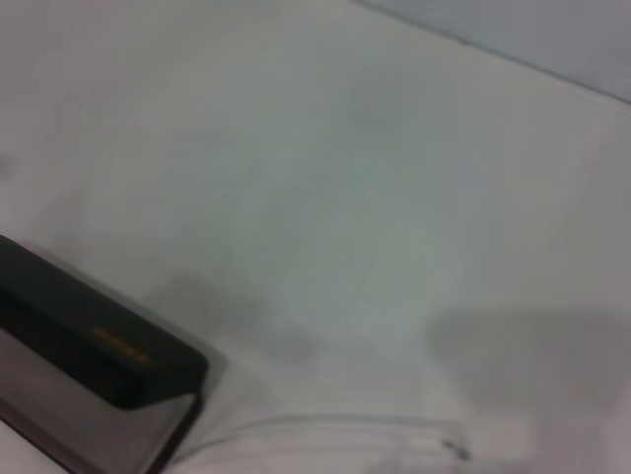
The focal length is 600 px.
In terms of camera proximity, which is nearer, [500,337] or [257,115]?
[500,337]

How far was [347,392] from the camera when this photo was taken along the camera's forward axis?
30.4cm

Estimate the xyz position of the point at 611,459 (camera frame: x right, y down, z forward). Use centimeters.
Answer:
(13.5, 10.3, 28.0)

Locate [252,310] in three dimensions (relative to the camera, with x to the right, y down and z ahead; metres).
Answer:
(-0.039, 0.040, 0.333)

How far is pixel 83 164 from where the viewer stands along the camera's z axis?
0.398 meters

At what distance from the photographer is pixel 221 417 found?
30.3 centimetres

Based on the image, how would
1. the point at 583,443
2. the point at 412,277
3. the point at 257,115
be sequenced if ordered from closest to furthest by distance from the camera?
the point at 583,443 < the point at 412,277 < the point at 257,115

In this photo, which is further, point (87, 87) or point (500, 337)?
point (87, 87)

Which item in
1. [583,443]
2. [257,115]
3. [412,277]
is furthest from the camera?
[257,115]

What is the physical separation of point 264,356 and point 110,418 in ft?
0.272

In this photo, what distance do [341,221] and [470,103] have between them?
127 mm

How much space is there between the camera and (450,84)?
1.358ft

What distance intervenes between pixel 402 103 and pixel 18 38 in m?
0.311

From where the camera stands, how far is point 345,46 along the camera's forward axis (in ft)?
1.449

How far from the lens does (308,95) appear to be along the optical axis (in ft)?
1.373

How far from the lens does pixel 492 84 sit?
1.349 ft

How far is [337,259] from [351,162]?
7.2 centimetres

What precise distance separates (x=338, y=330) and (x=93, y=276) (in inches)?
5.86

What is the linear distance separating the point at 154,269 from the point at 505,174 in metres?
0.220

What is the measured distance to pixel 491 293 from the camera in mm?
328

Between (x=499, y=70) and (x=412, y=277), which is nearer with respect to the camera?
(x=412, y=277)

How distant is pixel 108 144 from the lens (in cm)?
40.7

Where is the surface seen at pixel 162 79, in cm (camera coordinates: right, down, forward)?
(-11.6, -11.6, 43.8)
